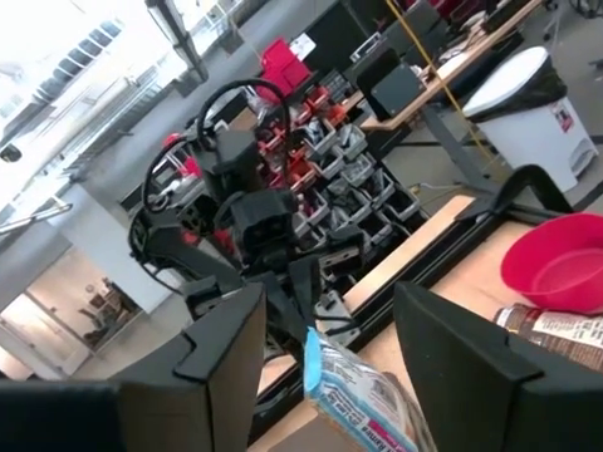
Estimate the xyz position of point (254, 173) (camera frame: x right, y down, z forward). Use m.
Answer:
(-0.047, -0.052, 0.403)

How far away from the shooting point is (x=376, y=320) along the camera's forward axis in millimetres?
626

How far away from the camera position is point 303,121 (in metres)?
2.140

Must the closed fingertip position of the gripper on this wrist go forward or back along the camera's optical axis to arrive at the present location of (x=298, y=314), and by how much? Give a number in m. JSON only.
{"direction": "forward", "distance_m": 0.248}

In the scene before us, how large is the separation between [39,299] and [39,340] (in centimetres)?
47.4

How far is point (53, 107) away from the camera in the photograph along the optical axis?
12.430ft

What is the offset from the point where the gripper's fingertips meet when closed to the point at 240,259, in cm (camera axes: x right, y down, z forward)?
(-6.8, 1.4, 29.0)

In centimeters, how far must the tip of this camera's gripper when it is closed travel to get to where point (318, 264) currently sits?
27.6

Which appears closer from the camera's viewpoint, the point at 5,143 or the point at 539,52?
the point at 539,52

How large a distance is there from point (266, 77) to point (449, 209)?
1.579 meters

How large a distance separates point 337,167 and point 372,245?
0.476 metres

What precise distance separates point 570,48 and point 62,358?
5.927m

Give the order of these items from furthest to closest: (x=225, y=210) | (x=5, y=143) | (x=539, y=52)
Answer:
(x=5, y=143)
(x=539, y=52)
(x=225, y=210)

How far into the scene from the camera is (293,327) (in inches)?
14.00

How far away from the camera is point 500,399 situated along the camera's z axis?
0.062 meters

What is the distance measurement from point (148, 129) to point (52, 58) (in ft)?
4.868

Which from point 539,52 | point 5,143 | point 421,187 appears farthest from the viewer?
point 5,143

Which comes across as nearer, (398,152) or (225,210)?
(225,210)

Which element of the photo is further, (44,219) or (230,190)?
(44,219)

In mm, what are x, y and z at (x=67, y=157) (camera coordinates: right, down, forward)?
(-2616, -764, 4434)

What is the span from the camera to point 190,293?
14.19 inches

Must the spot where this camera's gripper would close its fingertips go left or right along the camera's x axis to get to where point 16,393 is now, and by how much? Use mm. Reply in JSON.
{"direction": "left", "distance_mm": 32}

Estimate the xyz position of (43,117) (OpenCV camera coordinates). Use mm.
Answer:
(-2493, -1049, 3822)

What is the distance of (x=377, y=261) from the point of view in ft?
7.518

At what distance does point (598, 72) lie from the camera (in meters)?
2.702

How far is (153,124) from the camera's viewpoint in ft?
15.912

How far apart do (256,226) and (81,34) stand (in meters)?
3.940
